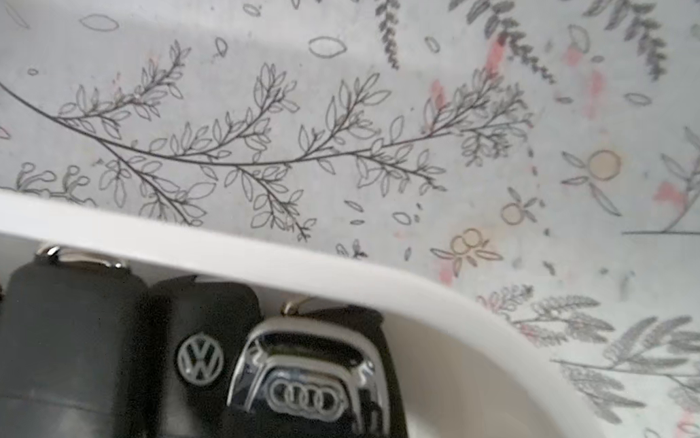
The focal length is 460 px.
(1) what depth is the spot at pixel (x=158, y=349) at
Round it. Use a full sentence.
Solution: Along the camera's viewing axis, the spot at pixel (x=158, y=349) is 11 cm out.
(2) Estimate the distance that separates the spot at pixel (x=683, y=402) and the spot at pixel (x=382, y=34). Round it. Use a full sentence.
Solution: A string stretched from the spot at pixel (x=683, y=402) to the spot at pixel (x=382, y=34) would measure 13 cm.
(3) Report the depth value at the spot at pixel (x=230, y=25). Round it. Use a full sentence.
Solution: The image puts the spot at pixel (x=230, y=25) at a depth of 13 cm.
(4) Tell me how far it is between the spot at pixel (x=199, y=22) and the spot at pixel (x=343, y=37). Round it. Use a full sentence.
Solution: The direct distance between the spot at pixel (x=199, y=22) and the spot at pixel (x=343, y=37) works out to 4 cm.
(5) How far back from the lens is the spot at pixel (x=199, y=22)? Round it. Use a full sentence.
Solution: The depth at the spot at pixel (x=199, y=22) is 13 cm.
